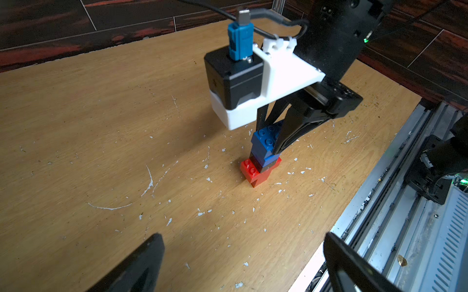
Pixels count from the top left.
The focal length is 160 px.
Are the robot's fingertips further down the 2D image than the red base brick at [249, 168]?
Yes.

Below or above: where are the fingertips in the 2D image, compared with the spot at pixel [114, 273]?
The fingertips appear above the spot at pixel [114, 273] in the 2D image.

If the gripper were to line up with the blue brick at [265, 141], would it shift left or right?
Hmm, right.

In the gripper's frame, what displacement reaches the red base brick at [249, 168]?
Go 1.8 cm to the right, 5.7 cm down and 15.5 cm forward.

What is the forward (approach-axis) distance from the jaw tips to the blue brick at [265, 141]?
12.9 cm from the fingertips.

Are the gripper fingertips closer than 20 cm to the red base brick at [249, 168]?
yes

